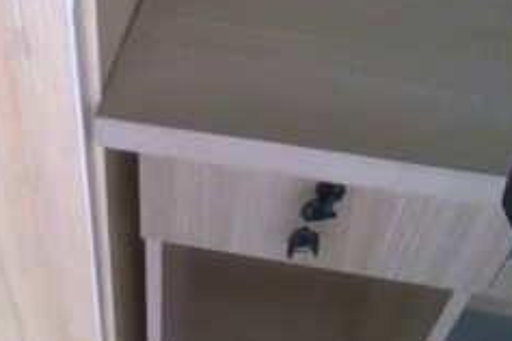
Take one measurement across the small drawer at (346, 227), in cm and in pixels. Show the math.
Real size ~ 26.4 cm
Edge pixels: (142, 193), (468, 248)
Size in the image = sqrt((468 - 142)**2 + (248 - 193)**2) = 331 px
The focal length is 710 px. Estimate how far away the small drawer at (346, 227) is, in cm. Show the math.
Distance = focal length * real size / size in the image = 710 * 26.4 / 331 = 56.6 cm
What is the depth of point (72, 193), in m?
0.59
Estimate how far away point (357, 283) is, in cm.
114.4
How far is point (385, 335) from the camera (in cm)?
88.3
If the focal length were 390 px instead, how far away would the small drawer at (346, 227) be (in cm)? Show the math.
Distance = focal length * real size / size in the image = 390 * 26.4 / 331 = 31.1 cm
